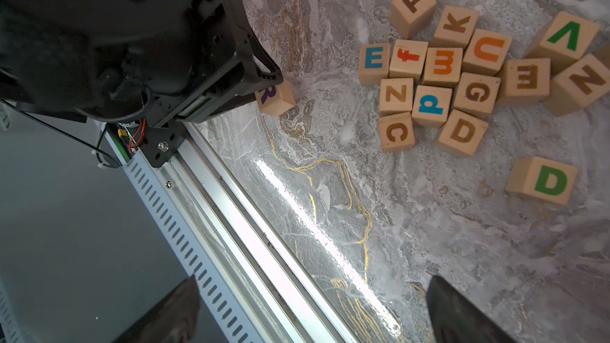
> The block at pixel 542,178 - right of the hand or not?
Yes.
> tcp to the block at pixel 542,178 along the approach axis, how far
Around 3.8 inches.
